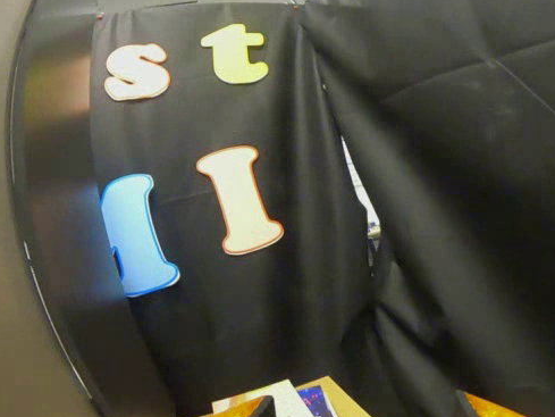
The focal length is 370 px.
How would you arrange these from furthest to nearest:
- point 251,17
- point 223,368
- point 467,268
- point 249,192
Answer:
point 251,17, point 249,192, point 223,368, point 467,268

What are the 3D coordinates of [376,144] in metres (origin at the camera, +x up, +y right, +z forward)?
(0.187, 0.243, 0.874)

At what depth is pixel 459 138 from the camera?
610mm

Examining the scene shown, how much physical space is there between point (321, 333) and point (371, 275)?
0.234 m

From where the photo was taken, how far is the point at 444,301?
2.273 feet

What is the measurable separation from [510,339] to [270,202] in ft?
2.294

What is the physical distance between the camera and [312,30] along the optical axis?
107.6 cm

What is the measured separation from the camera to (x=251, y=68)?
1061 mm

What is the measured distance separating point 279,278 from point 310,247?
129 mm

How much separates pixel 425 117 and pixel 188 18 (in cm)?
87.8

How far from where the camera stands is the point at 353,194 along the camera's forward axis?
3.268 feet

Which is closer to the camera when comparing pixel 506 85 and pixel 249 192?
pixel 506 85

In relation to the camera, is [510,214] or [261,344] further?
[261,344]

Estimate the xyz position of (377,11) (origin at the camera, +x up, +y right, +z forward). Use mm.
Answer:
(579, 214, 770)

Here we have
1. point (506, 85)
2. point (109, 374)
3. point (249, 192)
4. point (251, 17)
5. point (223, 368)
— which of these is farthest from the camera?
point (251, 17)

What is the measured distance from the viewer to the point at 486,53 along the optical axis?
515mm

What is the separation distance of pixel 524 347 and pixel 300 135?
2.781 ft

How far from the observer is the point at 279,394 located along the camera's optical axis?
601 mm

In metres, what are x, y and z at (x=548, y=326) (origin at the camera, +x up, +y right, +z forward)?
(-0.239, 0.487, 0.483)

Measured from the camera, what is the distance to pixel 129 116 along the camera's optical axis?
35.30 inches

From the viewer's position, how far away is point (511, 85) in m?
0.483

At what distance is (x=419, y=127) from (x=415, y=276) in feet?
1.290

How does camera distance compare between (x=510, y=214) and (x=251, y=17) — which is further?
(x=251, y=17)
